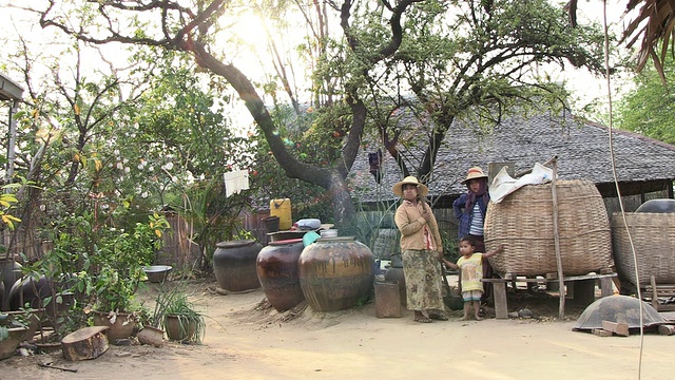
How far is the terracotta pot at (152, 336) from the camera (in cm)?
580.1
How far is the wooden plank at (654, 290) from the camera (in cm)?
684.4
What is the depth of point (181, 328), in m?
6.355
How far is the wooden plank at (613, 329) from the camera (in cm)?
559.0
